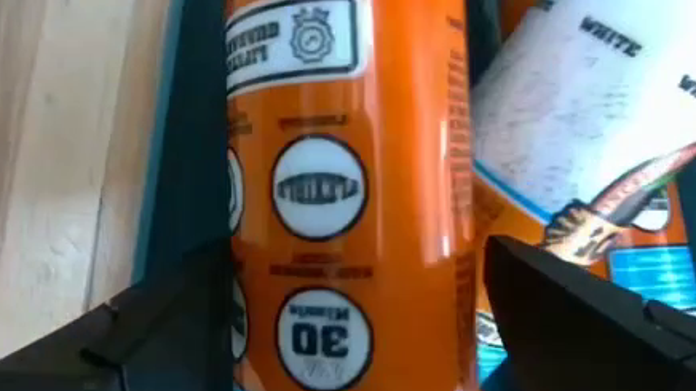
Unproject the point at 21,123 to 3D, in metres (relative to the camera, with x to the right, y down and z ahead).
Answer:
(-0.109, -0.024, 0.165)

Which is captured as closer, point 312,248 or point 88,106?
point 312,248

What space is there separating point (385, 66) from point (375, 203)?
2.3 cm

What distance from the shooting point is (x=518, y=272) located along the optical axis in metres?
0.093

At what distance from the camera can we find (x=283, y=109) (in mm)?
88

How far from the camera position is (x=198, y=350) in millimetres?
83

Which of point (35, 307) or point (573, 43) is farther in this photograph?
point (35, 307)

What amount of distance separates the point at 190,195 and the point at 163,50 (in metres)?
0.053

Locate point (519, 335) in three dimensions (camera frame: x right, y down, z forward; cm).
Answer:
(3.0, 2.5, 9.4)

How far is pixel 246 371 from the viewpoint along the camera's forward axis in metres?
0.096

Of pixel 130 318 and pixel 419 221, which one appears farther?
pixel 419 221

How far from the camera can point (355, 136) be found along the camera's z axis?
0.086m

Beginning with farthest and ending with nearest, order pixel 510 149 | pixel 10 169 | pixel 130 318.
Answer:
pixel 10 169 > pixel 510 149 > pixel 130 318

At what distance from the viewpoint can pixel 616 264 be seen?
0.423ft

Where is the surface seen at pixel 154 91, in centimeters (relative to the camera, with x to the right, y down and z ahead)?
(-6.9, -3.7, 17.8)

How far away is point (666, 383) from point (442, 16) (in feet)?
0.208

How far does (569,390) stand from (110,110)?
6.30 inches

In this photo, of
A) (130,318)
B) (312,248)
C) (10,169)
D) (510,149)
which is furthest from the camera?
(10,169)

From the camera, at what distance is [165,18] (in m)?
0.174

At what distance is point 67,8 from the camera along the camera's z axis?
0.534ft

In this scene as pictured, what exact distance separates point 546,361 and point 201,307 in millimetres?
56

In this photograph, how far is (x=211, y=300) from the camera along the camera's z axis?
0.291 feet

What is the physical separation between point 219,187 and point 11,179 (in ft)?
0.229
